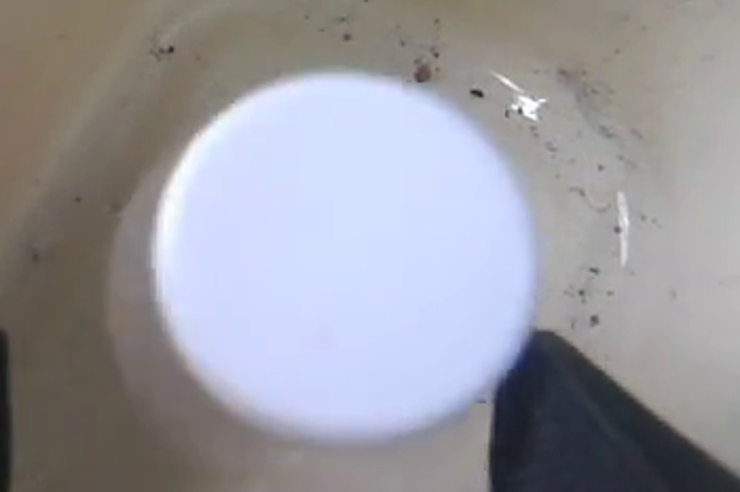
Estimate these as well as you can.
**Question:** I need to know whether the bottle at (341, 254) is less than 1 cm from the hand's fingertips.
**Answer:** No

